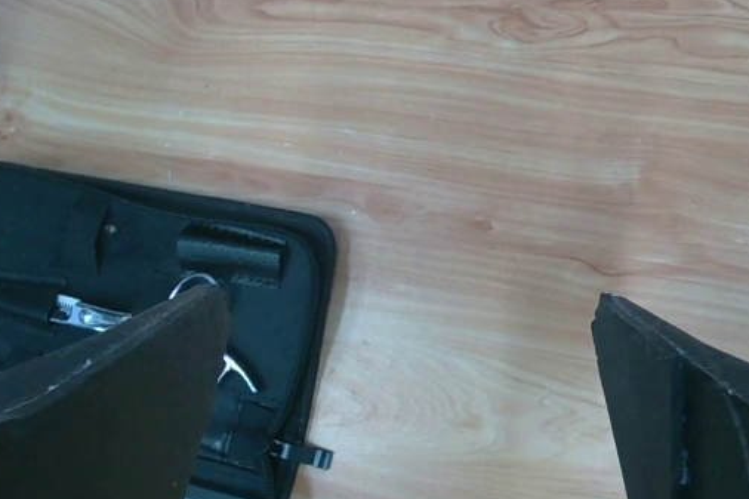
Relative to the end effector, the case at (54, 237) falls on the left.
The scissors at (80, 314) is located 23.9cm from the end effector's fingertips.
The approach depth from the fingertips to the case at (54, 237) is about 12.3cm.
